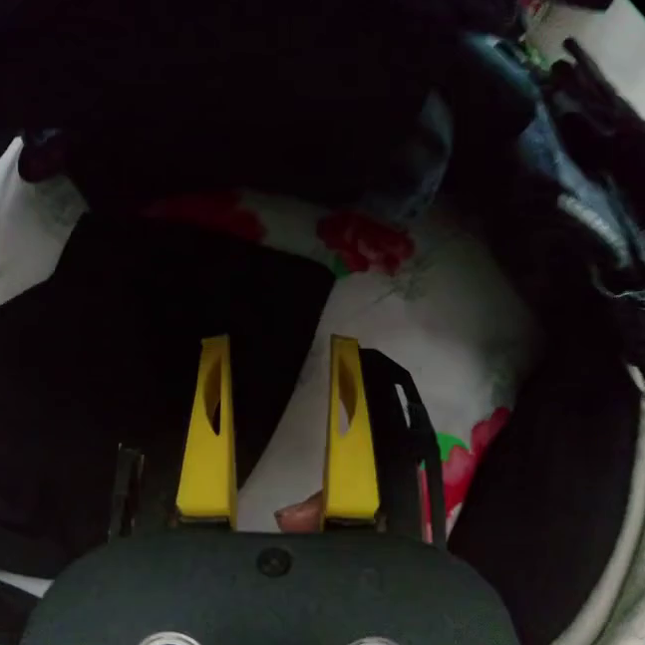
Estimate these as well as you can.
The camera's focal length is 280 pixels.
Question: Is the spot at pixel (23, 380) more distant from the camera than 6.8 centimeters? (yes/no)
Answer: yes

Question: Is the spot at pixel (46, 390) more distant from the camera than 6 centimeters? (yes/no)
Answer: yes

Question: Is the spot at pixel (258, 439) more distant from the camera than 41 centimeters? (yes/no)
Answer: no

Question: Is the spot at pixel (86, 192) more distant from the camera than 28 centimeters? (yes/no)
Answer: no

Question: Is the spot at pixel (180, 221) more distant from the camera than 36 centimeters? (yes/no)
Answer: no

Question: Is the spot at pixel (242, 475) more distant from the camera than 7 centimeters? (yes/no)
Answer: yes

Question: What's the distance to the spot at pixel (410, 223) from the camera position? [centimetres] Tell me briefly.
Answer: Estimated at 23.0 centimeters.

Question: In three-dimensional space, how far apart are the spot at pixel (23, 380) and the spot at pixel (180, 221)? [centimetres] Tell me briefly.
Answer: About 17.2 centimeters, straight-line.

